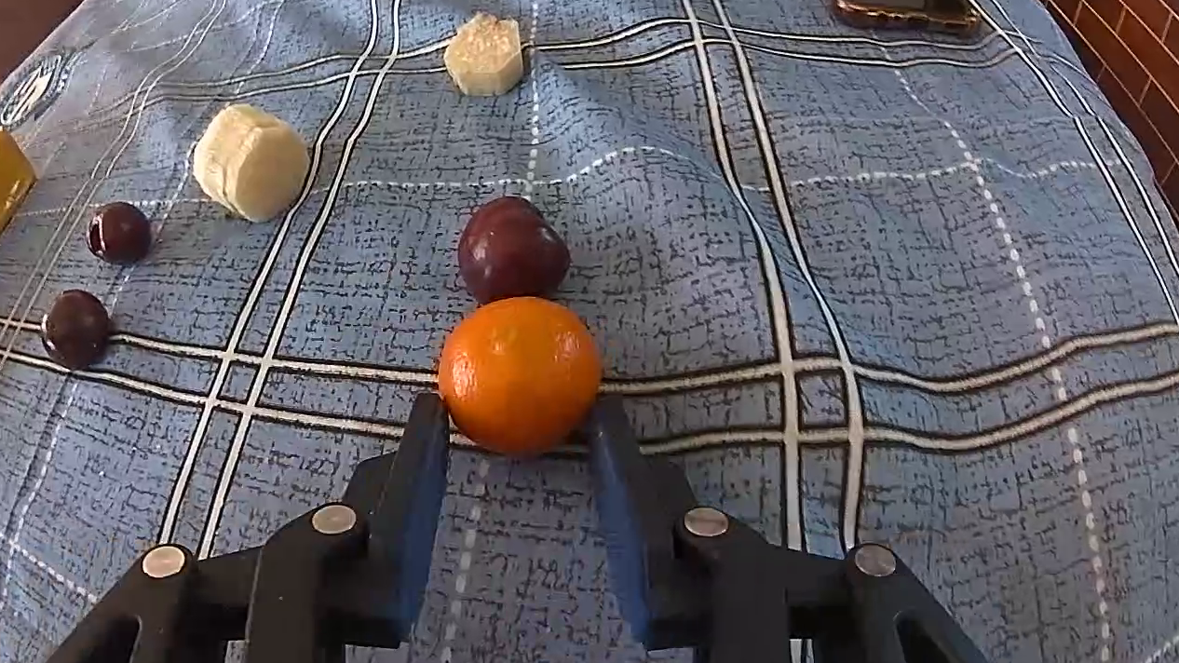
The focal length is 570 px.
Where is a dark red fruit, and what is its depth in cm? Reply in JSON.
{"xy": [512, 252], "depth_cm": 13.8}
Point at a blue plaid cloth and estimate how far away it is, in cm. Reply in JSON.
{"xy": [890, 281], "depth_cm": 12.6}
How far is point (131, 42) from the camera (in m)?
0.341
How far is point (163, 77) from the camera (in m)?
0.280
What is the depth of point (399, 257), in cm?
16.8
